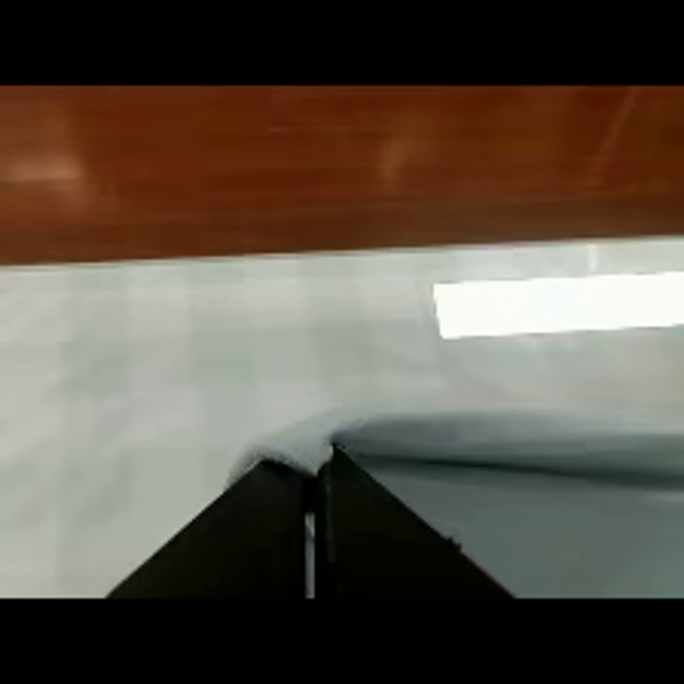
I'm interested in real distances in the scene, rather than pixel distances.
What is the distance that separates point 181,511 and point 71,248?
0.200 m

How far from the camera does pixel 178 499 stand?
39.7 centimetres

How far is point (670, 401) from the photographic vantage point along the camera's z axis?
1.501 feet

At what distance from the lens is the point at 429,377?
1.485 feet

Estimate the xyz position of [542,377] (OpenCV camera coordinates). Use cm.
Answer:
(14.0, 1.5, 46.0)

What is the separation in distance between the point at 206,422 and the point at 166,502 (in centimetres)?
5.2

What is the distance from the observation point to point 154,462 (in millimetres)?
408

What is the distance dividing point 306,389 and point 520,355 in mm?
140

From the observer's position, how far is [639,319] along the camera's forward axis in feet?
1.613

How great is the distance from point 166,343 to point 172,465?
8.2 centimetres

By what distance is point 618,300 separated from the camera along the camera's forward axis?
19.62 inches

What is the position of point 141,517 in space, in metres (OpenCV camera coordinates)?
(-0.094, 0.087, 0.390)

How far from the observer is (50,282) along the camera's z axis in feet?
1.534

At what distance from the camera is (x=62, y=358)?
439 millimetres

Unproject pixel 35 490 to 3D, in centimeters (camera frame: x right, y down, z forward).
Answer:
(-15.2, 7.3, 39.4)

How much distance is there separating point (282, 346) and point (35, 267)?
6.69 inches

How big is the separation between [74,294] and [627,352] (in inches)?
14.02

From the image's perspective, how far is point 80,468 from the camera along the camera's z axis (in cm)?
40.2
